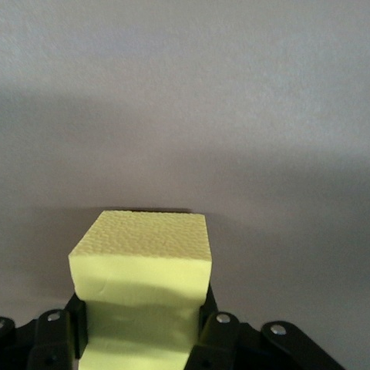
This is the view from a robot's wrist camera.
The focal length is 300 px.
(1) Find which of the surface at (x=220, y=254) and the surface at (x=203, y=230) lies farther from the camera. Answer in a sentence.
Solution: Looking at the surface at (x=220, y=254) and the surface at (x=203, y=230), the one further back is the surface at (x=220, y=254).
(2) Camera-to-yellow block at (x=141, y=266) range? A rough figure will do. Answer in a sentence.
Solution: The distance from the camera to the yellow block at (x=141, y=266) is 0.12 metres.
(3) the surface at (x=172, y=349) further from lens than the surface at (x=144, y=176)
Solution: Nope.
